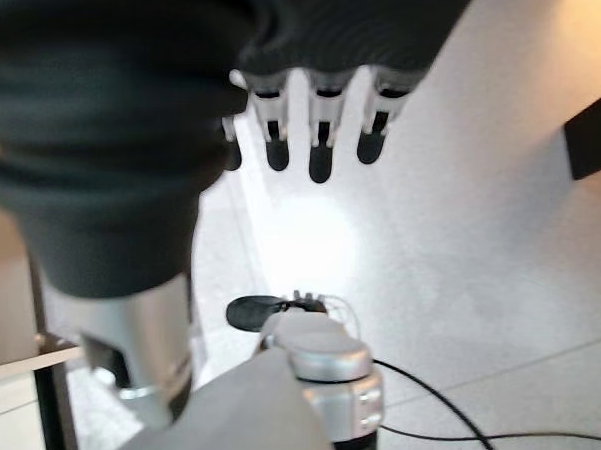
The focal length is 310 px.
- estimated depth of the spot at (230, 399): 6.9 inches
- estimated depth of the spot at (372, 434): 10.9 inches
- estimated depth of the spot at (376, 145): 6.9 inches
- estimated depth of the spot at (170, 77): 1.9 inches
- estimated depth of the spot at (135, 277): 2.4 inches
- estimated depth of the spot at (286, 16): 2.5 inches
